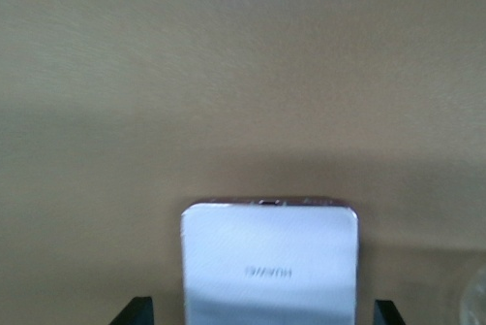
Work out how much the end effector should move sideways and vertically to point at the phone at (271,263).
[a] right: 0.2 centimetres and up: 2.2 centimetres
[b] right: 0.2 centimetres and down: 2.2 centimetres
[a]
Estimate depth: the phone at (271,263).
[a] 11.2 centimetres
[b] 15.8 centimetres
[b]
